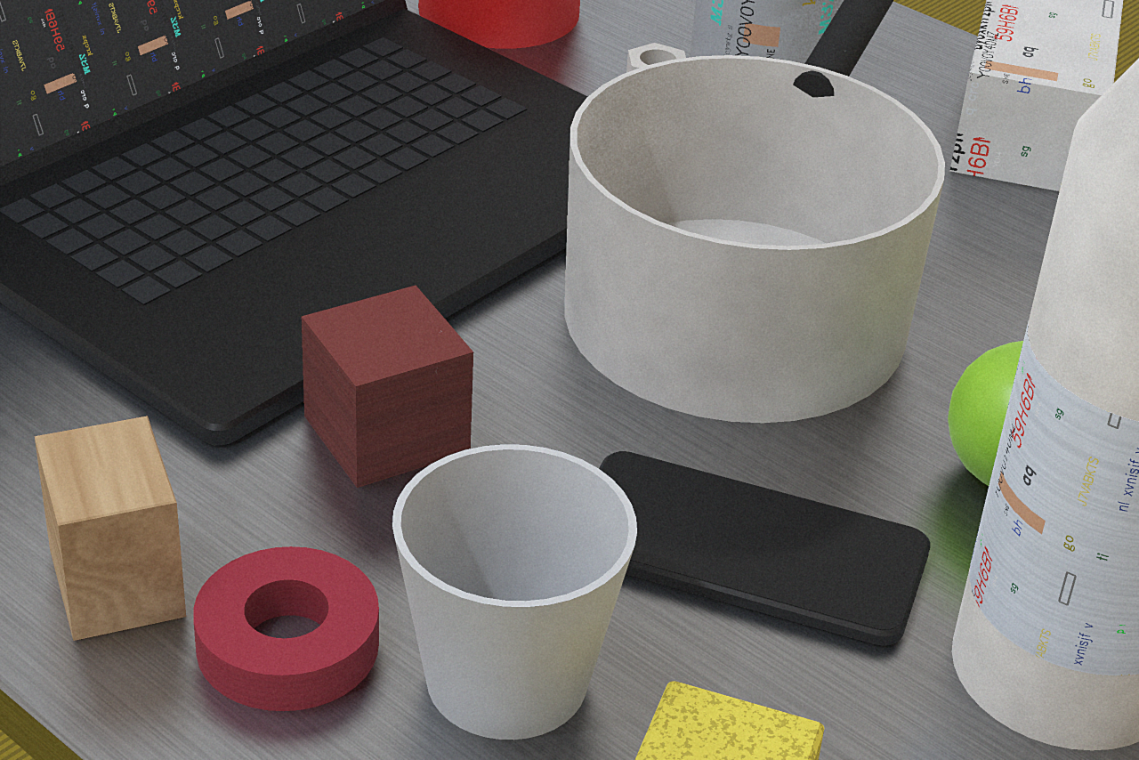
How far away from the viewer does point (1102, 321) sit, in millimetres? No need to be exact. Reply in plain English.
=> In camera coordinates, point (1102, 321) has a depth of 651 millimeters.
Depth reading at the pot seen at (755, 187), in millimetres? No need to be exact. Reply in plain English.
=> The pot seen at (755, 187) appears at a camera distance of 1015 millimeters.
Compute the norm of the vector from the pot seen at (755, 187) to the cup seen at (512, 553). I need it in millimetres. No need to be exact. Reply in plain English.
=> In the real scene, the pot seen at (755, 187) and the cup seen at (512, 553) are separated by 315 millimeters, point to point.
